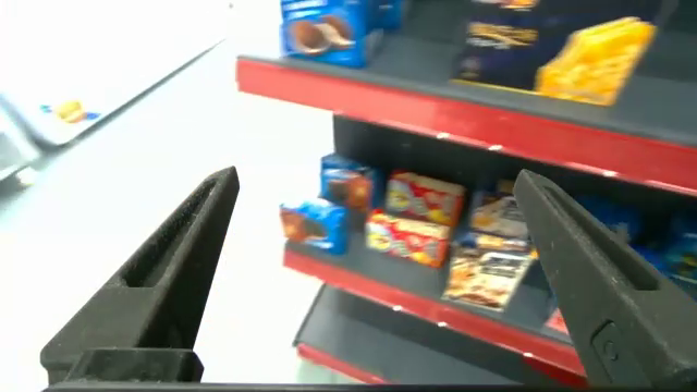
Q1. Pixel <384, 70> from pixel <381, 323>, distance, in m? Number only.
A1. 0.753

Q2. Which one is farther, camera-wise: pixel <325, 32> or pixel <562, 339>?
A2. pixel <562, 339>

Q3. Of pixel <520, 141> and pixel <381, 323>, which is a longer way from the camera?
A3. pixel <381, 323>

Q4. Find the distance between pixel <694, 107> and the camera. (Unit: m) Number only.
A4. 0.353

Q5. For pixel <182, 159> and pixel <384, 70>, whose distance to the camera is larger?
A5. pixel <182, 159>

Q6. distance pixel <520, 141> and pixel <694, 107>
(Unit: m) Number only.
A6. 0.177

Q7. Any idea how far pixel <562, 339> is from pixel <182, 159>, in m? Number only.
A7. 1.680

